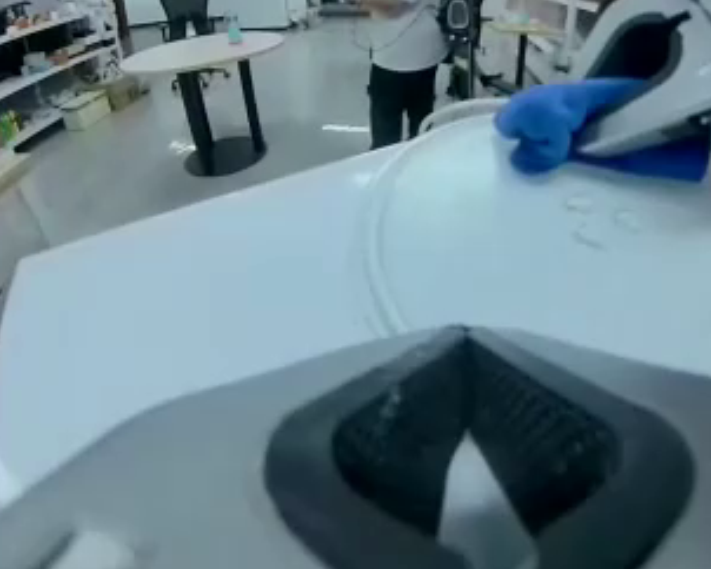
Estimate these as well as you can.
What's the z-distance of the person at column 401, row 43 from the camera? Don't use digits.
One hundred forty-one centimetres

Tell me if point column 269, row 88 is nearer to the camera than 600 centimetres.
Yes

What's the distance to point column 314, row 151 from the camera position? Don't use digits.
Two hundred thirty-one centimetres

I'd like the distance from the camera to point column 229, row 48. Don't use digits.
One hundred seventy centimetres

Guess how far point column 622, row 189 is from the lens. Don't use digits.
Sixteen centimetres

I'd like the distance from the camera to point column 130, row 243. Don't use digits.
Nineteen centimetres

